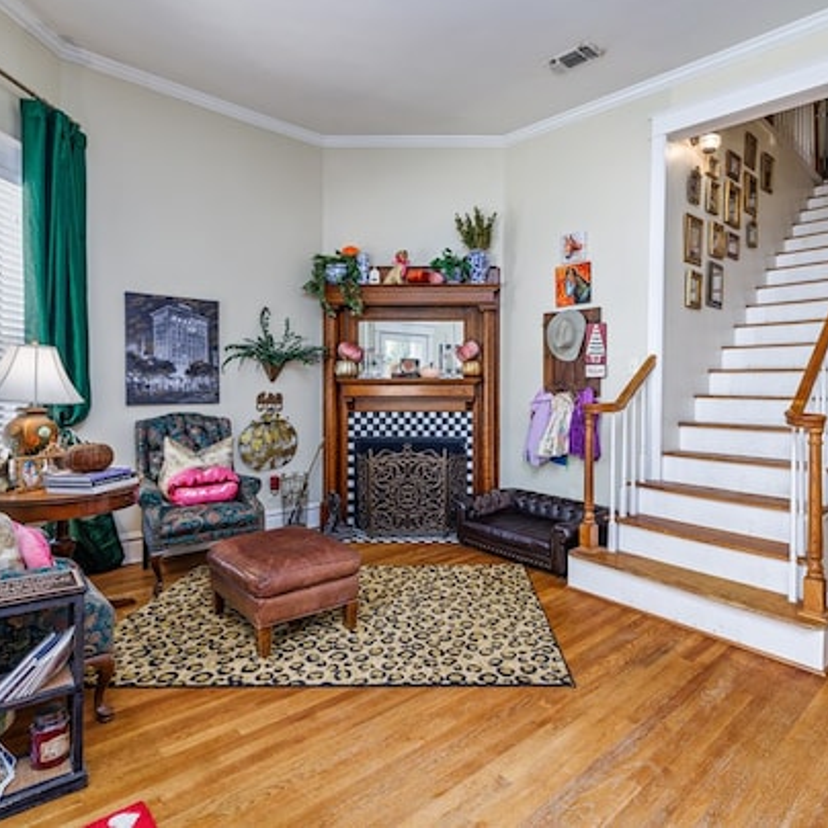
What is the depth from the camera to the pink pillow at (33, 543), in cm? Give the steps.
Edges: (29, 525), (39, 569)
Physical size parallel to the image plane ≈ 16.4 cm
Size in pixels = √((39 - 29)² + (569 - 525)²) = 45 px
Focal length ≈ 590 px
Distance from the camera = focal length × physical size / size in pixels = 590 × 16.4 / 45 = 215.0 cm
